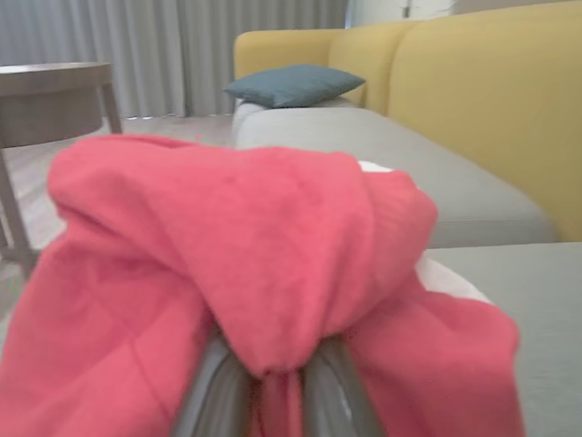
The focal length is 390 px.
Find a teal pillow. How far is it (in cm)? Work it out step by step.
Position in the image: (295, 86)
Edges: (225, 88), (361, 83)
Apparent size = √((361 - 225)² + (88 - 83)²) = 136 px
Real size ≈ 62.4 cm
Depth = focal length × real size / apparent size = 390 × 62.4 / 136 = 178.9 cm
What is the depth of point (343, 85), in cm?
172.5
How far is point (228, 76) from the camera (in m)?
3.55
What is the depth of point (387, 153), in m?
0.91
